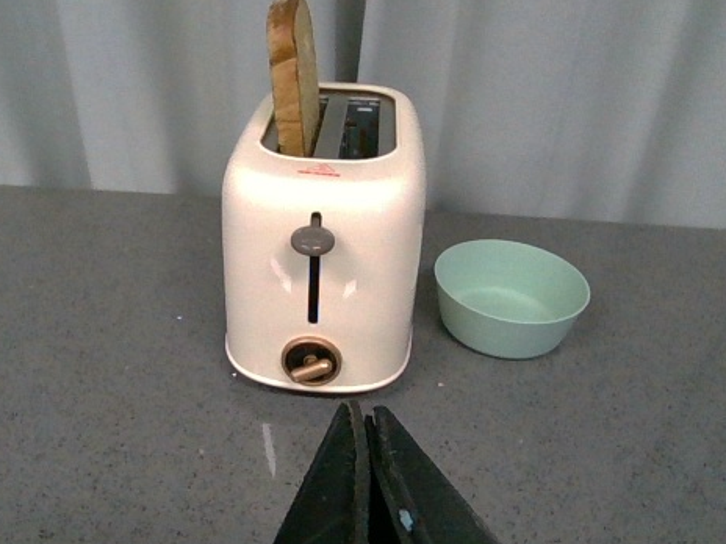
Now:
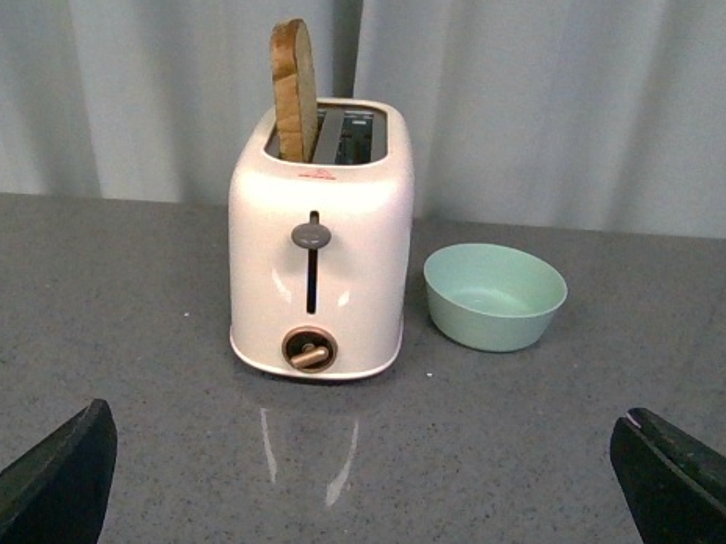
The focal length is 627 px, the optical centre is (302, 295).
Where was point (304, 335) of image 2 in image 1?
[305, 346]
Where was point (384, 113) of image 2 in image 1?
[391, 99]
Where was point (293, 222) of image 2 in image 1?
[292, 224]
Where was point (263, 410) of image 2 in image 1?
[261, 426]
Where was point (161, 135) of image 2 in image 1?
[153, 122]
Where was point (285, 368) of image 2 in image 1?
[285, 380]
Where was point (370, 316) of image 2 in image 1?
[377, 326]
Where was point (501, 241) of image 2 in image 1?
[514, 235]
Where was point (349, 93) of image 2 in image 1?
[353, 76]
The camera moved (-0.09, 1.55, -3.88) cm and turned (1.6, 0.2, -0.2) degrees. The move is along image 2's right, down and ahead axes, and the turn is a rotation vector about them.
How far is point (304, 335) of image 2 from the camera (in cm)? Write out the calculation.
Match in image 1: (305, 346)
Lens distortion: small
With the camera's turn undone = (305, 346) rotated by (-1.6, -0.2, 0.2) degrees = (303, 364)
Disparity in y = 364 - 335 = 29 px
Pixels from centre = 364 - 295 = 69 px
Depth = (focal length * move down - pixels from centre * move ahead) / disparity = (627 * 1.55 - 69 * (-3.88)) / 29 = (971.85 - (-267.72)) / 29 = 1239.57 / 29 = 42.7 cm
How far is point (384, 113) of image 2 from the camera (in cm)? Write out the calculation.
Match in image 1: (391, 99)
Lens distortion: small
With the camera's turn undone = (391, 99) rotated by (-1.6, -0.2, 0.2) degrees = (389, 118)
Disparity in x = 389 - 384 = 5 px, too small to triangulate
Depth by eye ≈ 54.1 cm
